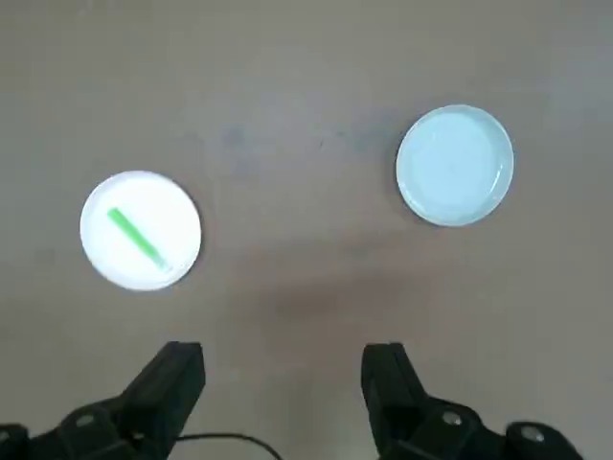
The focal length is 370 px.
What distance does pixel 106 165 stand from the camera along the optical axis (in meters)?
0.567

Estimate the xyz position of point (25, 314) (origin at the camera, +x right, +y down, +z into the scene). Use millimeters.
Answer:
(-460, 131, 594)

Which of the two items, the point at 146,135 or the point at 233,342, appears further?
the point at 233,342

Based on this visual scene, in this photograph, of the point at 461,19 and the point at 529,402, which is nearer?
the point at 461,19

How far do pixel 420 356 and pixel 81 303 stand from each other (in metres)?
0.565

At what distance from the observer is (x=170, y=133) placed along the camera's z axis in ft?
1.851

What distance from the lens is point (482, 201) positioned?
0.590 metres

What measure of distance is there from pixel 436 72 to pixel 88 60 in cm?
52.3

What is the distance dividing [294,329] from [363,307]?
0.120 m

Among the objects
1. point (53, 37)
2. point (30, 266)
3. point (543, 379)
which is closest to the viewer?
point (53, 37)

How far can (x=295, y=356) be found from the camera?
61.9cm

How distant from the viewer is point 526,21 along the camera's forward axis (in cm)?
56.0

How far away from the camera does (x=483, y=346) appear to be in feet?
2.069

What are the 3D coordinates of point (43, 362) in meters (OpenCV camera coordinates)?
(-0.439, 0.213, 0.606)

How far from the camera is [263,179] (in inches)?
22.80

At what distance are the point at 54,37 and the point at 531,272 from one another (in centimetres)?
82.8

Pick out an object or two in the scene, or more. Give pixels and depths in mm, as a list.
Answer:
- blue plate (455,166): 582 mm
- white plate (170,214): 573 mm

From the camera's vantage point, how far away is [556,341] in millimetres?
635
